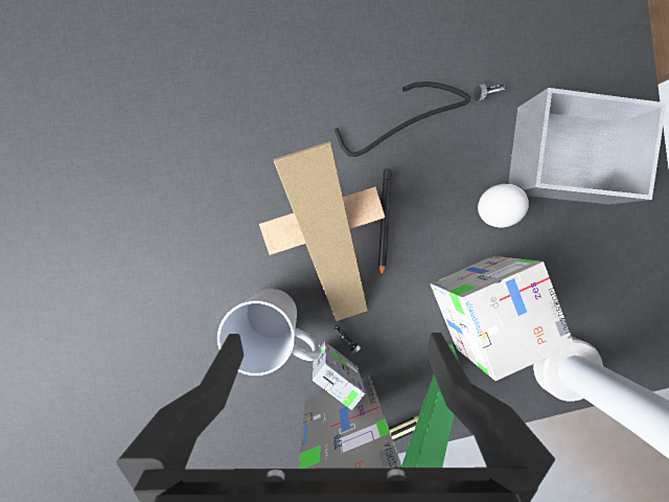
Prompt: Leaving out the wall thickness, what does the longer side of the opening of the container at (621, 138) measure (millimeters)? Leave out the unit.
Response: 144

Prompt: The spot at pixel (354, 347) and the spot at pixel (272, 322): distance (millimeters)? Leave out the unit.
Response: 120

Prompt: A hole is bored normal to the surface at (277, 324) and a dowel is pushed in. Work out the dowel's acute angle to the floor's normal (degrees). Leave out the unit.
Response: 0

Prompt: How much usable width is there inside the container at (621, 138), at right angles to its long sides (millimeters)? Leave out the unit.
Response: 109

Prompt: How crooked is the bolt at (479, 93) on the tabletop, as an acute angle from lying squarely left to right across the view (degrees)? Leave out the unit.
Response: 13

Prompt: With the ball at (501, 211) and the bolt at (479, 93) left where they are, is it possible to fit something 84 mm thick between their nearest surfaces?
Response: yes

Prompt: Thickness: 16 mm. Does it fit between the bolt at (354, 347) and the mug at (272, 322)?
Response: yes

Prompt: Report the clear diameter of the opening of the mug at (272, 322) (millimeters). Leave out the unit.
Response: 76

